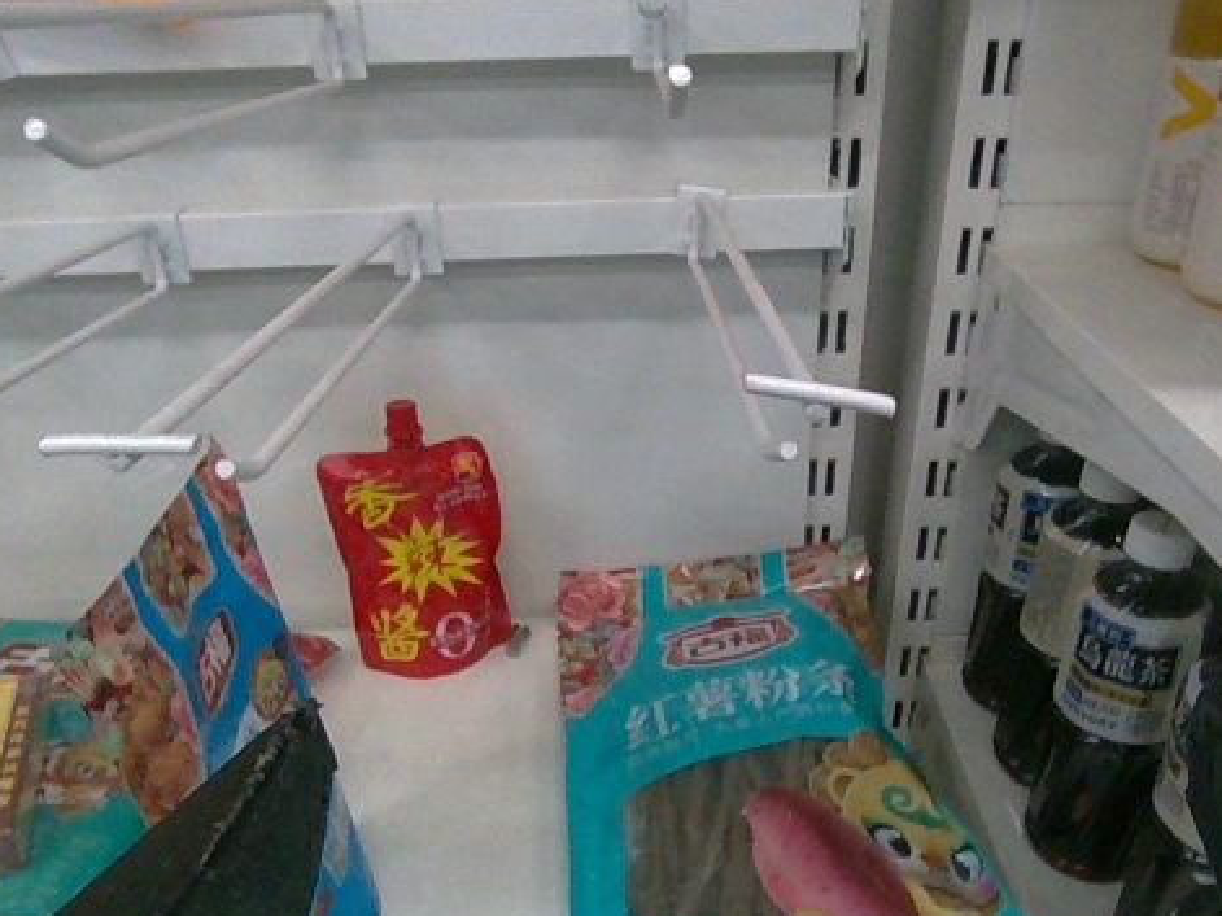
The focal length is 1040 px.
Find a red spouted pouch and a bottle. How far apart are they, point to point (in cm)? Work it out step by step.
Red spouted pouch: pixel (413, 507), depth ~ 59.3 cm
Bottle: pixel (1135, 647), depth ~ 48.6 cm
Gap across the image ~ 37.0 cm
Depth gap = 59.3 - 48.6 = 10.7 cm
Straight-line distance = sqrt(gap across the image**2 + depth gap**2) = sqrt(37.0**2 + 10.7**2) = 38.5 cm
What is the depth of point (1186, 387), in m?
0.406
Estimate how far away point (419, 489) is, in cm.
58.9
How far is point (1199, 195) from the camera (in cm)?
48.5
